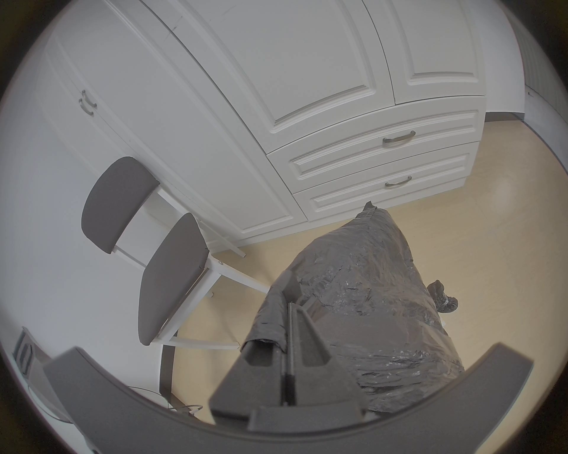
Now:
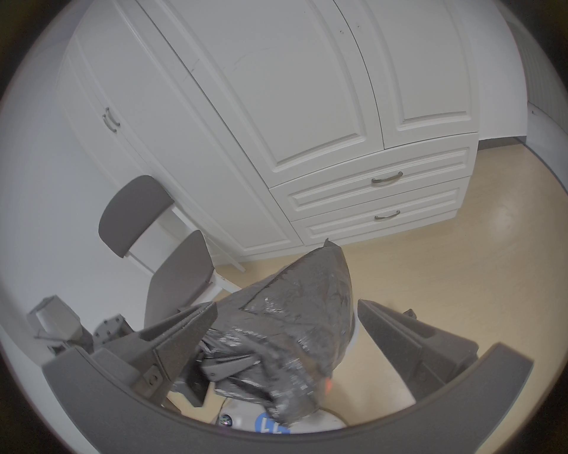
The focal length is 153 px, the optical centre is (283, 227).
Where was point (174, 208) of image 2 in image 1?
[160, 191]
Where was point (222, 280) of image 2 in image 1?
[220, 264]
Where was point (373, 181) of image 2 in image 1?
[384, 141]
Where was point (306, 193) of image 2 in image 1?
[309, 157]
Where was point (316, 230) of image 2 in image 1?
[321, 203]
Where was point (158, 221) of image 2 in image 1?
[144, 208]
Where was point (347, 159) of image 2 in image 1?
[356, 114]
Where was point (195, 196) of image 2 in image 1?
[182, 175]
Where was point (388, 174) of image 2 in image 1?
[400, 133]
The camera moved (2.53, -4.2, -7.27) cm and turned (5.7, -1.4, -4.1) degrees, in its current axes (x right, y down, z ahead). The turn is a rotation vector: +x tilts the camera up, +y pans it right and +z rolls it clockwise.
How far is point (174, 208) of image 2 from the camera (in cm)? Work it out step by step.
Same point in image 1: (160, 191)
Lens distortion: too large to triangulate
Estimated depth ≈ 60.0 cm
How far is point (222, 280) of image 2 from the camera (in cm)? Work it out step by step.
Same point in image 1: (220, 264)
Lens distortion: small
Without the rotation = (220, 264) rotated by (-5.7, 1.4, 4.1) degrees = (220, 275)
Shift in y = 275 - 280 = -5 px, too small to triangulate
Estimated depth ≈ 45.7 cm
